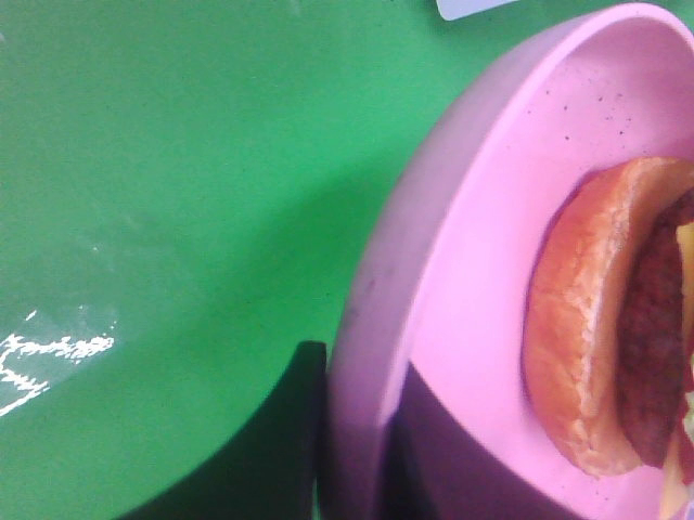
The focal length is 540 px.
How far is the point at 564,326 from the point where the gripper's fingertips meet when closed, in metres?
0.06

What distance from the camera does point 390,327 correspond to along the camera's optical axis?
3.36 inches

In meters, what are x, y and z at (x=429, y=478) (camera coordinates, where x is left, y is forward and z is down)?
(-0.010, 0.069, 0.030)

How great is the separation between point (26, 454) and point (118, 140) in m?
0.15

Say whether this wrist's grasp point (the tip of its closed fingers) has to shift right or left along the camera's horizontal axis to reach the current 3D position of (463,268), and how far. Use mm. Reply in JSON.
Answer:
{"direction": "right", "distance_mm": 30}

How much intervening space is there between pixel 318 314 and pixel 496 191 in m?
0.20

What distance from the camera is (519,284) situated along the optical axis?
15.3cm

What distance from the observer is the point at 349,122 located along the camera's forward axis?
33.0 centimetres

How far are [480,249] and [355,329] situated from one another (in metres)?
0.06

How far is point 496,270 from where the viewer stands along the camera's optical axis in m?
0.15

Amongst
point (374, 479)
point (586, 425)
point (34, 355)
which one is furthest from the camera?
point (34, 355)

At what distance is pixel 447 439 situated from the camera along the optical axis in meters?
0.08

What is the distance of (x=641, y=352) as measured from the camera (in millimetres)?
143

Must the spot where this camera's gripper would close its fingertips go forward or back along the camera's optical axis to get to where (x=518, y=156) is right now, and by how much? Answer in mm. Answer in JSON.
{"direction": "forward", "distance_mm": 23}

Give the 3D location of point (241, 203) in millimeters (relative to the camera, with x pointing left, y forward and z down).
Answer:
(58, 293, -20)

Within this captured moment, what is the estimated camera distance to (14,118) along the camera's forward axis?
9.25 inches

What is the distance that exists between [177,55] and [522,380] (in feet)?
0.72

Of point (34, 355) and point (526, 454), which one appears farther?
point (34, 355)

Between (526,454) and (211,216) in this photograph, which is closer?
(526,454)

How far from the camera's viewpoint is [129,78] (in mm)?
258

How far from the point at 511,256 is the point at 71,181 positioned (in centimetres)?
19.8

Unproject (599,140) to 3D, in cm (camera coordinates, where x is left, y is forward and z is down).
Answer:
(-7.1, 15.4, -2.8)

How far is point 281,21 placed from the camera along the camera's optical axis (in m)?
0.30

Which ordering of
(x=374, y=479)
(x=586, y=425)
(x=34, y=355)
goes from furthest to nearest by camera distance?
(x=34, y=355)
(x=586, y=425)
(x=374, y=479)

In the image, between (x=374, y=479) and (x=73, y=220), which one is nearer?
(x=374, y=479)

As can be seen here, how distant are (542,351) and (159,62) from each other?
21.9 centimetres

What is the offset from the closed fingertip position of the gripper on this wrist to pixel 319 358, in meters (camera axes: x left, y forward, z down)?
(0.006, -0.012, -0.008)
